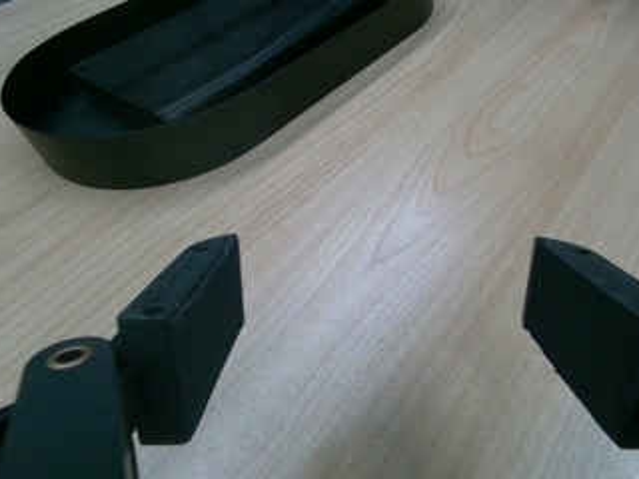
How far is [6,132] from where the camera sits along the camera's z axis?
0.262 meters

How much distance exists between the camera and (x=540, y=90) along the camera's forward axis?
0.225 m

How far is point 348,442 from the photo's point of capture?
4.95 inches

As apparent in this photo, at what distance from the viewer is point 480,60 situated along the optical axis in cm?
25.2

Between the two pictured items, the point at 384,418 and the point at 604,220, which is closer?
the point at 384,418

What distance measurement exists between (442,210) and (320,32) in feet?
0.489

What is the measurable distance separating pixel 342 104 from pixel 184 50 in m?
0.097

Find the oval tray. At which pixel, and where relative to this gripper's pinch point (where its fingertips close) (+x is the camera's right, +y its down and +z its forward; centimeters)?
(168, 150), offset (-8.4, -4.8, 8.7)

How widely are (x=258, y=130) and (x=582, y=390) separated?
0.181 m

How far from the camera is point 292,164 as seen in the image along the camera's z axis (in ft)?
0.692

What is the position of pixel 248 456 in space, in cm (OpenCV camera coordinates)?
(-2.0, 6.3, 12.7)

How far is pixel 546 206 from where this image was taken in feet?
0.568

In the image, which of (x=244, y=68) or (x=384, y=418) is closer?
(x=384, y=418)

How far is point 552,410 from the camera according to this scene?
123 millimetres

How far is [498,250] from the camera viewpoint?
0.533 feet

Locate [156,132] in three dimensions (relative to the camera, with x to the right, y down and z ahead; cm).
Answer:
(-7.0, -4.6, 19.2)

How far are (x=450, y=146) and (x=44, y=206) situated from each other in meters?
0.196

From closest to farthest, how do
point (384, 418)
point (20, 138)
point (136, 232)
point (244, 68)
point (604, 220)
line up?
point (384, 418) < point (604, 220) < point (136, 232) < point (244, 68) < point (20, 138)
